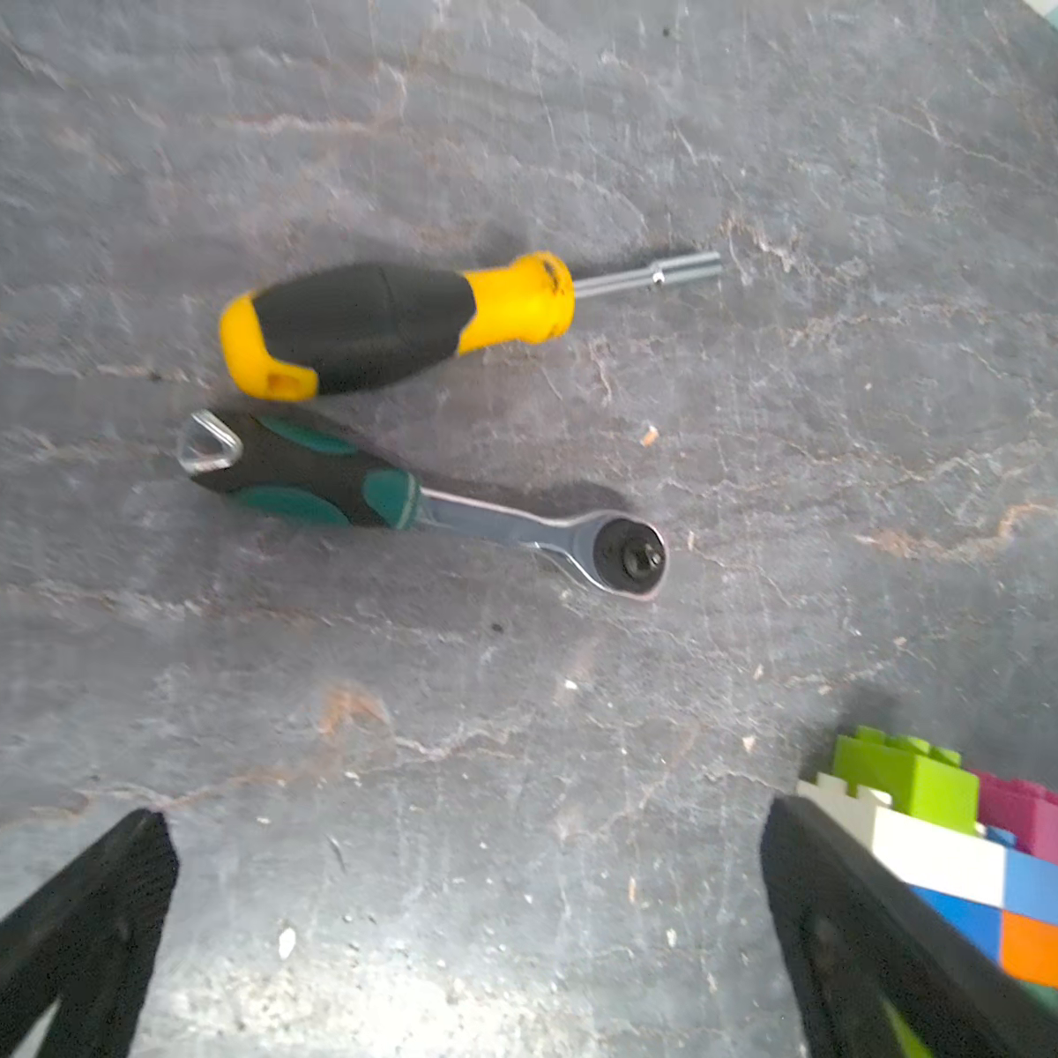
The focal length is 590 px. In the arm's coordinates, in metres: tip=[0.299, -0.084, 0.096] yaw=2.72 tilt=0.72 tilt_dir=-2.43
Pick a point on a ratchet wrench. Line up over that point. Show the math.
Ratchet wrench: pixel (431, 505)
Going straight down, the gripper lands at: (362, 745)
Offset right in the picture ≈ 0.017 m
Offset up in the picture ≈ 0.067 m
Picture right, in the arm's axes = (cos(yaw), sin(yaw)) = (cos(2.72), sin(2.72)) = (-0.912, 0.409)
Picture up, in the arm's axes = (-sin(yaw), cos(yaw)) = (-0.409, -0.912)
Move = offset right * picture right + offset up * picture up = 0.017 * (-0.912, 0.409) + 0.067 * (-0.409, -0.912) = (-0.043, -0.054) m
Goal = tip + move = (0.299, -0.084) + (-0.043, -0.054) = (0.256, -0.138) m
Length of the move = sqrt((-0.043)^2 + (-0.054)^2) = 0.069 m
Lined up already (within 0.02 m)? 0.069 >= 0.02, so no
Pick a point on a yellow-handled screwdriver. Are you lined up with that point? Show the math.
Yellow-handled screwdriver: pixel (394, 325)
Going straight down, the gripper lands at: (362, 745)
Offset right in the picture ≈ 0.001 m
Offset up in the picture ≈ 0.109 m
Picture right, in the arm's axes = (cos(yaw), sin(yaw)) = (cos(2.72), sin(2.72)) = (-0.912, 0.409)
Picture up, in the arm's axes = (-sin(yaw), cos(yaw)) = (-0.409, -0.912)
Move = offset right * picture right + offset up * picture up = 0.001 * (-0.912, 0.409) + 0.109 * (-0.409, -0.912) = (-0.045, -0.099) m
Goal = tip + move = (0.299, -0.084) + (-0.045, -0.099) = (0.254, -0.183) m
Length of the move = sqrt((-0.045)^2 + (-0.099)^2) = 0.109 m
Lined up (within 0.02 m)? 0.109 >= 0.02, so no
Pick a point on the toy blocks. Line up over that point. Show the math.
Toy blocks: pixel (963, 861)
Going straight down, the gripper lands at: (362, 745)
Offset right in the picture ≈ 0.207 m
Offset up in the picture ≈ -0.046 m
Picture right, in the arm's axes = (cos(yaw), sin(yaw)) = (cos(2.72), sin(2.72)) = (-0.912, 0.409)
Picture up, in the arm's axes = (-sin(yaw), cos(yaw)) = (-0.409, -0.912)
Move = offset right * picture right + offset up * picture up = 0.207 * (-0.912, 0.409) + (-0.046) * (-0.409, -0.912) = (-0.170, 0.127) m
Goal = tip + move = (0.299, -0.084) + (-0.170, 0.127) = (0.129, 0.043) m
Length of the move = sqrt((-0.170)^2 + 0.127^2) = 0.212 m
Lined up already (within 0.02 m)? 0.212 >= 0.02, so no
